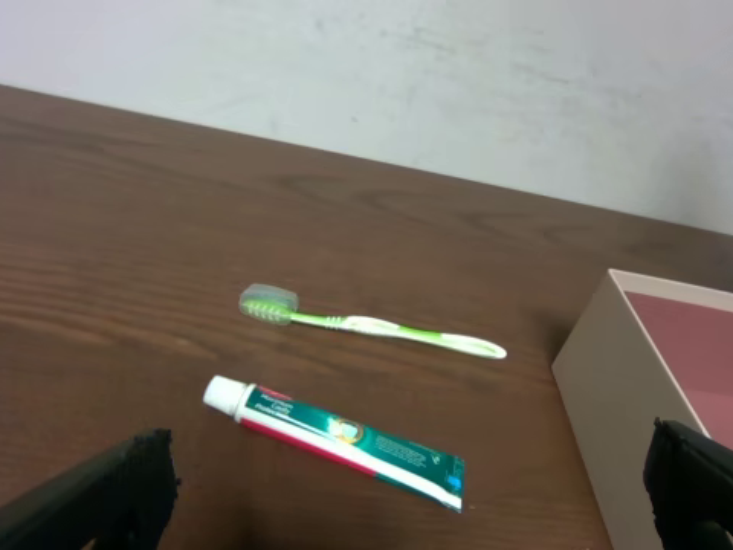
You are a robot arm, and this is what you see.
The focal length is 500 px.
Prompt: I need to know which of the surface at [301, 500] and the surface at [486, 25] is farther from the camera.
[1] the surface at [301, 500] [2] the surface at [486, 25]
Response: [2]

Prompt: I need to know which of the surface at [437, 277] and the surface at [164, 323] is farther from the camera.
[1] the surface at [437, 277] [2] the surface at [164, 323]
Response: [1]

Prompt: I need to know which of the surface at [552, 167] and the surface at [368, 526] is farther from the camera.
[1] the surface at [368, 526] [2] the surface at [552, 167]
Response: [2]

Prompt: Judge whether the surface at [86, 492] lies more than 34 millimeters away from the camera.
[1] No [2] Yes
Response: [2]

Prompt: What is the true 3D distance from the surface at [486, 25] to the surface at [437, 277]?
[1] 1058 millimeters [2] 279 millimeters [3] 543 millimeters
Response: [2]

Prompt: What is the distance between the surface at [301, 500] and the surface at [552, 167], measured point to point?
[1] 293 millimeters [2] 171 millimeters [3] 503 millimeters
Response: [3]

